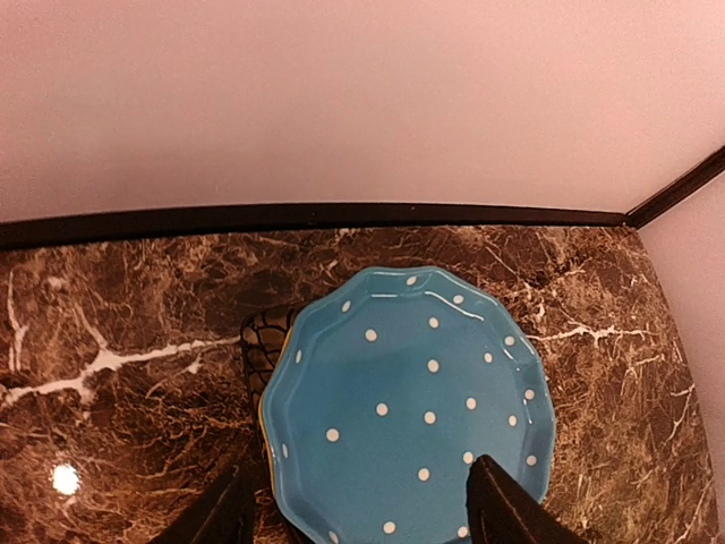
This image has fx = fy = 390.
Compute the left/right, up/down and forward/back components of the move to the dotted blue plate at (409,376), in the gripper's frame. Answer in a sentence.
The TCP reaches the dotted blue plate at (409,376) after a tool-frame translation of 0.031 metres to the right, 0.063 metres down and 0.121 metres forward.

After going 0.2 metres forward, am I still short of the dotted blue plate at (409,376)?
no

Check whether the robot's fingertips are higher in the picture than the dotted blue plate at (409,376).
No.

